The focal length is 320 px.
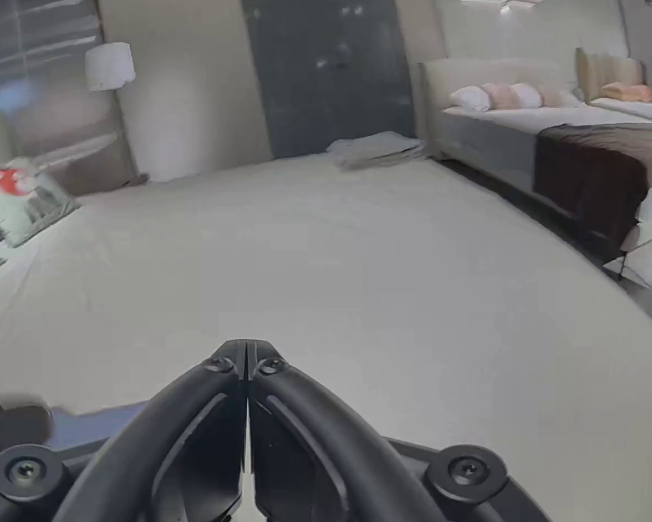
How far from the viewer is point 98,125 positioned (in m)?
1.950

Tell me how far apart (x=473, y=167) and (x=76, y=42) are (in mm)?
3478

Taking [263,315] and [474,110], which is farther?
[474,110]

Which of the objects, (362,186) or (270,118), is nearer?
(362,186)

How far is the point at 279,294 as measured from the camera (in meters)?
0.479

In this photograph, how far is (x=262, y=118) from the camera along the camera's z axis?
259.5 cm

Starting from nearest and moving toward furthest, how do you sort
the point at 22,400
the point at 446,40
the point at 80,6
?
the point at 22,400
the point at 80,6
the point at 446,40

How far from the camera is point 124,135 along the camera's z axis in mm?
2344

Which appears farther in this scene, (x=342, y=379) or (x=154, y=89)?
(x=154, y=89)

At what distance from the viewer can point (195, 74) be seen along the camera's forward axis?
229.0cm

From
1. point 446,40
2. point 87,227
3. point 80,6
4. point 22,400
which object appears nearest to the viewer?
point 22,400

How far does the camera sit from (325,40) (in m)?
2.333

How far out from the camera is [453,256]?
52.1 centimetres

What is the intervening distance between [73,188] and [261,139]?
1696 millimetres

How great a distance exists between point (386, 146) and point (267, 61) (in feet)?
6.459

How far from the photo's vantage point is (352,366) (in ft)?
1.148

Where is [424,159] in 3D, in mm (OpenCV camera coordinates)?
(359, -339, 1047)

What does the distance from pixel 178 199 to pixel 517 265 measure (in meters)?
0.978

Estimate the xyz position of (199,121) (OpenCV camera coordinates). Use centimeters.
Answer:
(-112.7, -126.5, 250.8)

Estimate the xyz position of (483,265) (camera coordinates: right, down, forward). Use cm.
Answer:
(25.9, 1.6, 48.6)

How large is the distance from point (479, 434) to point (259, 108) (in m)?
2.845

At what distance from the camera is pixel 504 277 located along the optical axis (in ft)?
1.482

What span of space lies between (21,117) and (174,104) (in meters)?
1.486
